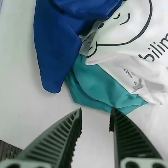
The teal shirt at x=101, y=91 is how far from the camera?
256 millimetres

How far off is the point at x=17, y=36 from whoever took this picture?
337 millimetres

How long would a straight line from the blue shirt at x=59, y=38 to the teal shirt at x=101, y=91 be?
104 millimetres

Which object has the greater depth, the point at x=70, y=101 or the blue shirt at x=59, y=38?
the point at x=70, y=101

is the point at x=5, y=64 further away than 100 millimetres from cam
(yes/no)
yes

Checking: how far is the point at x=80, y=52 from my camera right now?
248 millimetres

Guess how far the point at x=91, y=38 is from the lens.
242 millimetres

